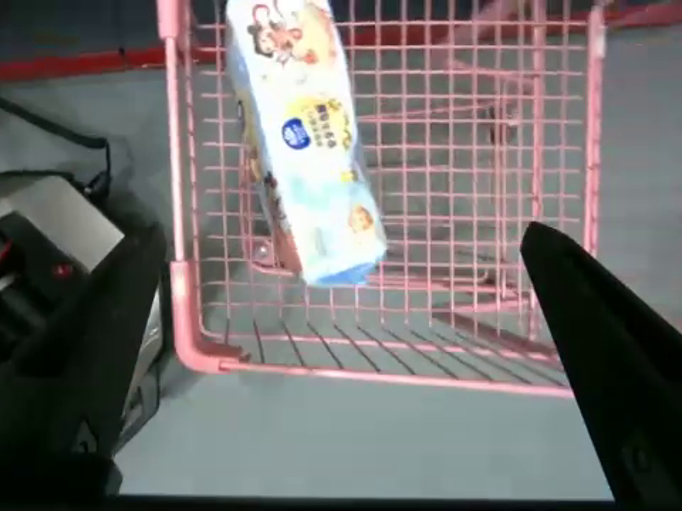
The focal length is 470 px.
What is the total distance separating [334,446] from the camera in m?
1.06

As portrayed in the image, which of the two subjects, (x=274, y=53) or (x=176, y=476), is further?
(x=176, y=476)

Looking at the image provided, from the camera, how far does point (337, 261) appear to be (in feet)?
1.20

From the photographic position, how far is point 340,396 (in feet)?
3.43

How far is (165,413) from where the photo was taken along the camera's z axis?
101.9cm

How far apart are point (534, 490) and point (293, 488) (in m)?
0.56

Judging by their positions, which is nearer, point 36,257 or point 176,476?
point 36,257

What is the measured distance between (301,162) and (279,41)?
9.3 centimetres

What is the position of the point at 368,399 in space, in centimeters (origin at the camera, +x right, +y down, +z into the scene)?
(6.0, 32.6, 105.1)

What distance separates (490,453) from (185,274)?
98.7 cm

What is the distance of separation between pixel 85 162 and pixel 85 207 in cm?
23.3

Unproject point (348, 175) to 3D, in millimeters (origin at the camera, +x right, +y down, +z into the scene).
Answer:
(5, -63, 368)

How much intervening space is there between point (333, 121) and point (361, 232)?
0.09 meters

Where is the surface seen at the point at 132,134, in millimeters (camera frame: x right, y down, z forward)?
(-463, -269, 997)

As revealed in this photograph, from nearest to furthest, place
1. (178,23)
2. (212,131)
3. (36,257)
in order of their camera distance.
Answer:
(178,23) < (36,257) < (212,131)

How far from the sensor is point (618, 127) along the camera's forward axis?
110.1 centimetres

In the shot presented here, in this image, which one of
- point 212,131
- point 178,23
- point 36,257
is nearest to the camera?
point 178,23

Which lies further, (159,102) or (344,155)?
(159,102)

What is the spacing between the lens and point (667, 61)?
109.3cm

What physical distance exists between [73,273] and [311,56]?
0.66 meters

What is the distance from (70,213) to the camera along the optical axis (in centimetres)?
78.1

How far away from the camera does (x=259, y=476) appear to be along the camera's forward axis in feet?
3.48

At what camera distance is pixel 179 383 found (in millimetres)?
1009
